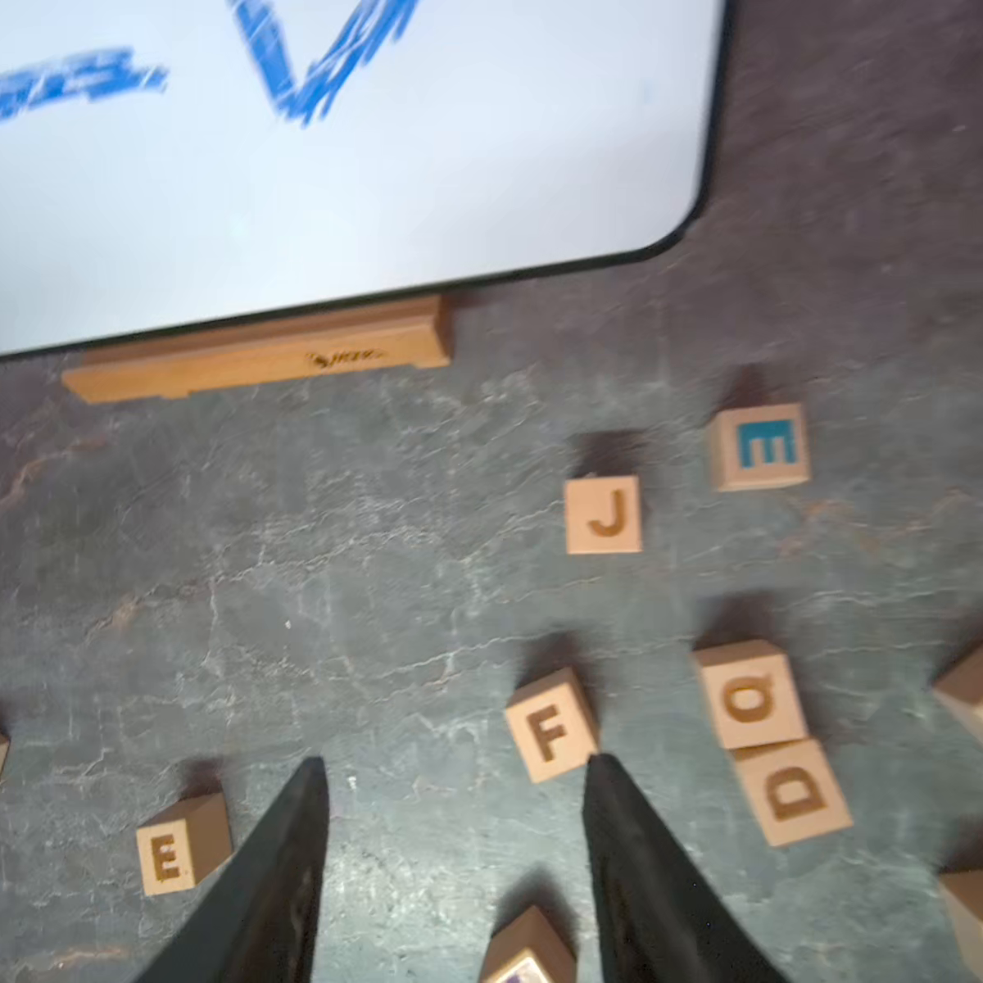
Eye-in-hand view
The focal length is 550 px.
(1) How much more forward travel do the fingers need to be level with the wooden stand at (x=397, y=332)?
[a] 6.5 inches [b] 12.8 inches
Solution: [a]
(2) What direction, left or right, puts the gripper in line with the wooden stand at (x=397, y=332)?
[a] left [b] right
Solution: [a]
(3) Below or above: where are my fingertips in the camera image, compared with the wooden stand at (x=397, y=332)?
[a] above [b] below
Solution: [b]
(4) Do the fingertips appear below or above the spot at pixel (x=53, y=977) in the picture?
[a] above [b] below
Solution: [a]
